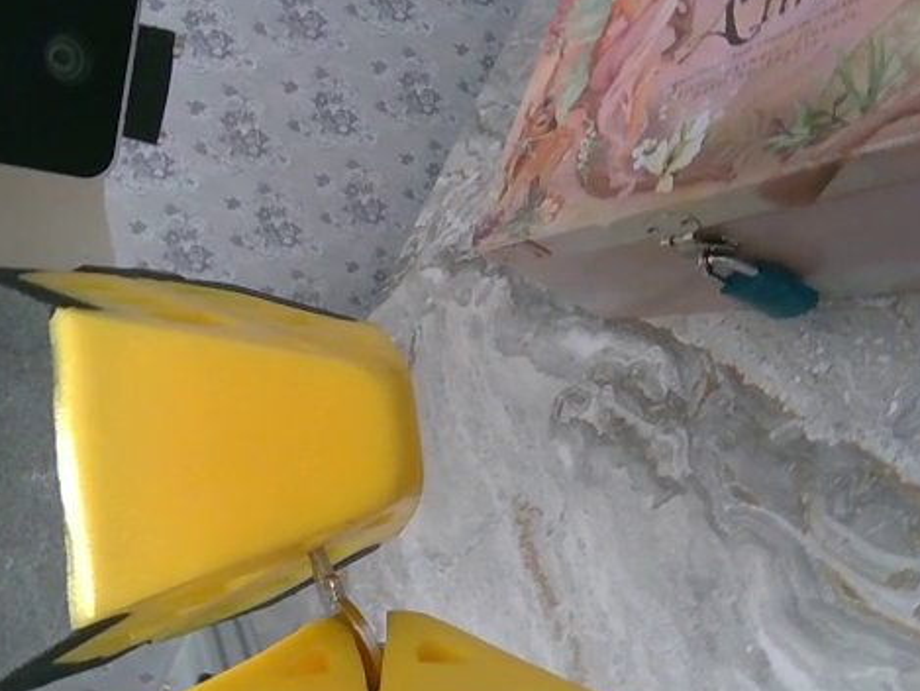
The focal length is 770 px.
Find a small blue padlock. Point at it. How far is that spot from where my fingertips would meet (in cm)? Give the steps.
Where the fingertips would meet: at (372, 658), depth ≈ 9.3 cm
Small blue padlock: at (767, 287), depth ≈ 27.9 cm
Ahead = object depth − fingertip depth = 27.9 − 9.3 = 18.6 cm
Right of the fingertips ≈ 14.7 cm
Down from the fingertips ≈ -6.5 cm
Distance = √(ahead² + right² + down²) = √(18.6² + 14.7² + (-6.5)²) = 24.6 cm
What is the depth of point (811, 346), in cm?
29.5
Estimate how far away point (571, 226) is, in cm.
31.4
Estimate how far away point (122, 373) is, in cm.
8.0
